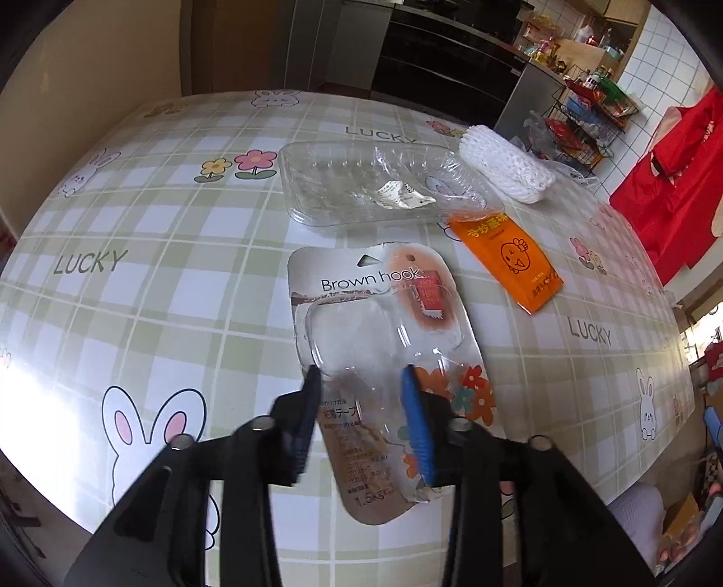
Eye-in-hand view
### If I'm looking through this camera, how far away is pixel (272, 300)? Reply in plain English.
160 millimeters or so.

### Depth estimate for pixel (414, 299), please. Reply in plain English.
Looks like 171 millimeters.

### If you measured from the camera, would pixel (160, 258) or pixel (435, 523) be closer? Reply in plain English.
Pixel (435, 523), by the look of it.

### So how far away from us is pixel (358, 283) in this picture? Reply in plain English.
Somewhere near 176 millimeters.

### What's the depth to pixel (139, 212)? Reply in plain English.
173 millimeters or so.

